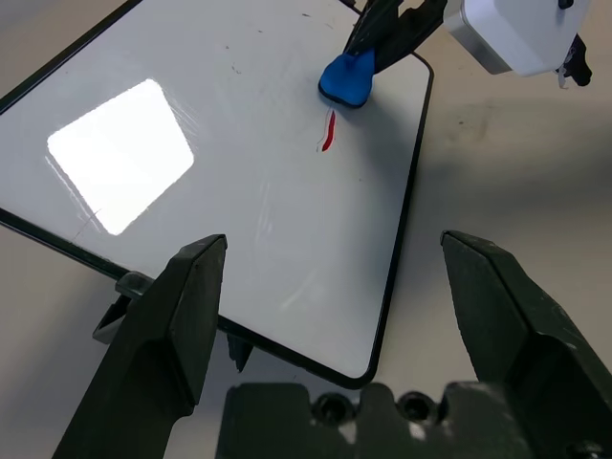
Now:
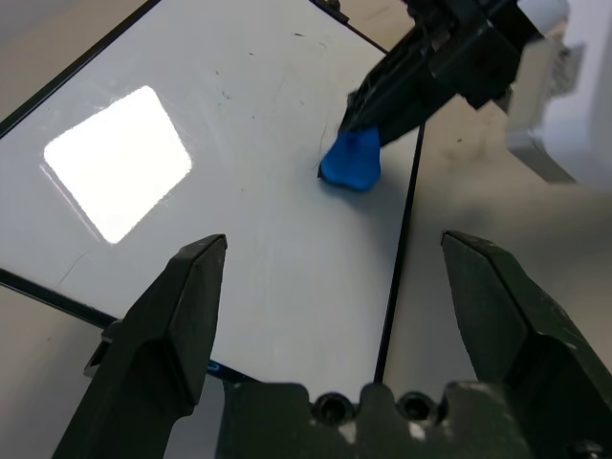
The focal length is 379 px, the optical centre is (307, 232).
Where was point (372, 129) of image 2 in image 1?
moved
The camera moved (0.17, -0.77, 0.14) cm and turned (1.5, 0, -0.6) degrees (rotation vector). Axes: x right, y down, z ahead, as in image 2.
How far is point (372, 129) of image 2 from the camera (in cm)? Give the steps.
Match in image 1: it moved, so can't triangulate
Estimated depth: about 24.4 cm
